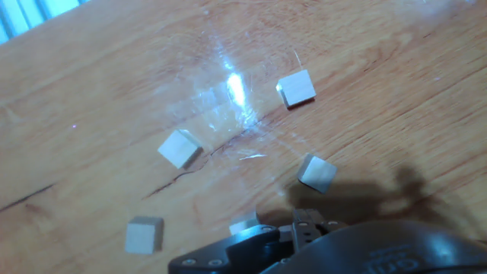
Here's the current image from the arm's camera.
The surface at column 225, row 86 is 0mm above the tabletop.
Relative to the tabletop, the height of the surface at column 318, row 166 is 27mm.
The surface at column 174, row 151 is 30mm above the tabletop.
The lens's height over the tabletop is 383mm.
